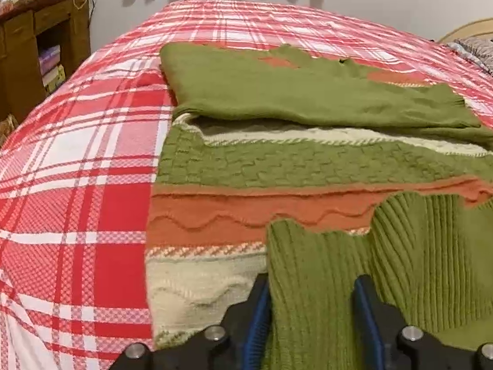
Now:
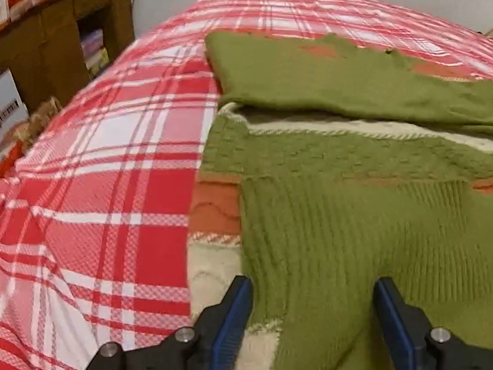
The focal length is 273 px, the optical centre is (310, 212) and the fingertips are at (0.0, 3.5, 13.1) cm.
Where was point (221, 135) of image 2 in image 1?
[176, 147]
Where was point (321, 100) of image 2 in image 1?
[277, 109]
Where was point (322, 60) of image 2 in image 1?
[277, 70]
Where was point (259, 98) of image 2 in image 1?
[214, 108]
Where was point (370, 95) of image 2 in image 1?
[326, 103]
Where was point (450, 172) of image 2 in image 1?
[410, 174]
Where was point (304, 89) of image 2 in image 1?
[260, 98]
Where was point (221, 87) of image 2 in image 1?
[175, 99]
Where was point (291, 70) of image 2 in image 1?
[245, 81]
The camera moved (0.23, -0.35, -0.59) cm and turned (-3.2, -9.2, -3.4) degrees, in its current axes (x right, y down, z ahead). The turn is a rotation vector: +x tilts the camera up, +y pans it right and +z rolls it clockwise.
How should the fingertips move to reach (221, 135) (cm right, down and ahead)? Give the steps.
In image 1: (176, 147)
Lens distortion: too large to triangulate
Depth ≈ 16.2 cm
Right of the camera ≈ -5.7 cm
Down from the camera ≈ -4.9 cm
Offset = (right, down, depth) - fingertips = (-5.7, -4.9, 16.2) - (0.0, 3.5, 13.1) = (-5.7, -8.4, 3.1) cm
Is that point where the fingertips would close? no
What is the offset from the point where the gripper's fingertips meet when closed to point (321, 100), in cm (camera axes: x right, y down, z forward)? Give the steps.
In image 1: (277, 109)
Lens distortion: small
Without the rotation = (277, 109) rotated by (3.2, 9.2, 3.4) degrees = (327, 91)
Disparity in y = 91 - 100 = -9 px, too small to triangulate
Depth ≈ 20.5 cm
Right of the camera ≈ 0.9 cm
Down from the camera ≈ -8.9 cm
Offset = (right, down, depth) - fingertips = (0.9, -8.9, 20.5) - (0.0, 3.5, 13.1) = (0.9, -12.4, 7.4) cm
Is that point where the fingertips would close? no
